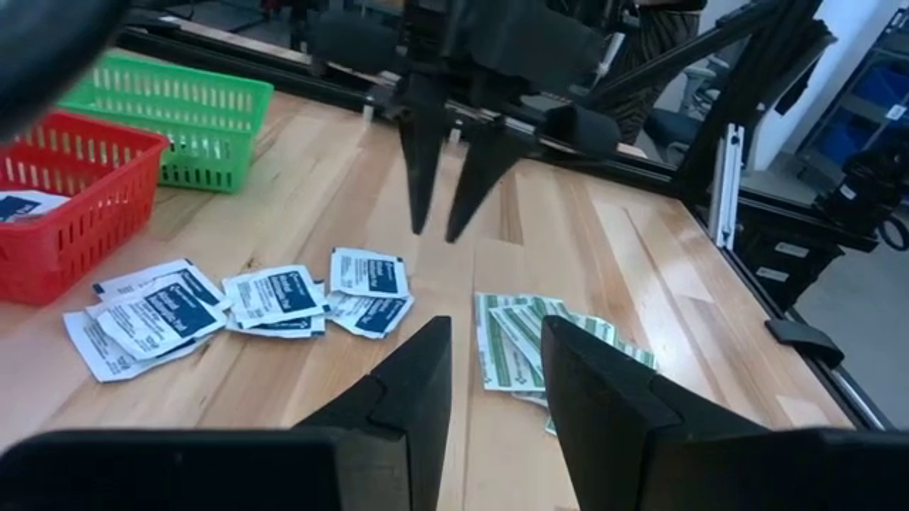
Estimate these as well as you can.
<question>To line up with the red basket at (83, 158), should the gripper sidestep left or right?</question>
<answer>Left</answer>
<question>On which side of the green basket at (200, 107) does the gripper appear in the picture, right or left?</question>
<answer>Right</answer>
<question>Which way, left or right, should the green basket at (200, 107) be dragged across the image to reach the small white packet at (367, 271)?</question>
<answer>Right</answer>
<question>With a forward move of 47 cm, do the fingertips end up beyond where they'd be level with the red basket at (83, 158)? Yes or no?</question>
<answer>Yes</answer>
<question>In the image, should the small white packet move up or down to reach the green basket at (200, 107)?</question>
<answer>Up</answer>
